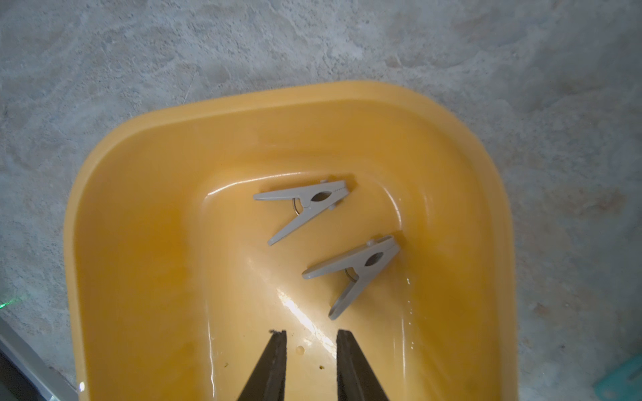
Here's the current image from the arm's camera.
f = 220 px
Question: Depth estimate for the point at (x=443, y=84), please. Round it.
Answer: Approximately 13 cm.

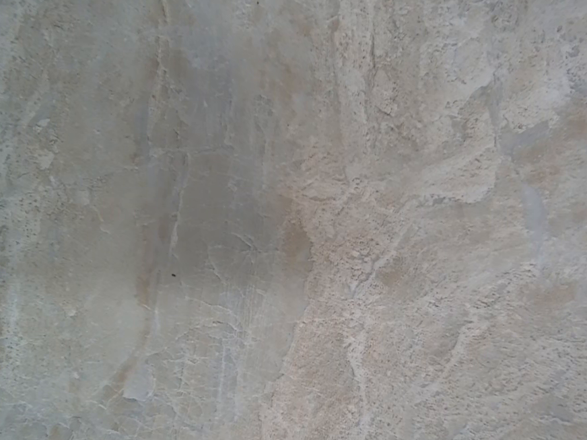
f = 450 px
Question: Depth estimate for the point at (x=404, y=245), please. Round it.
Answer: Approximately 20 cm.

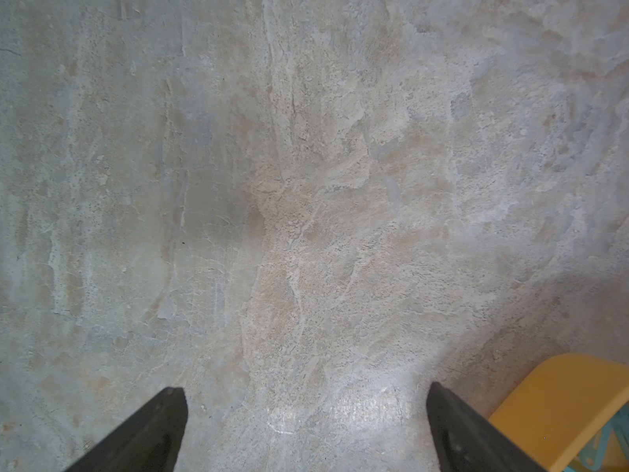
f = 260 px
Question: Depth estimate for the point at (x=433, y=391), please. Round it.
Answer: Approximately 9 cm.

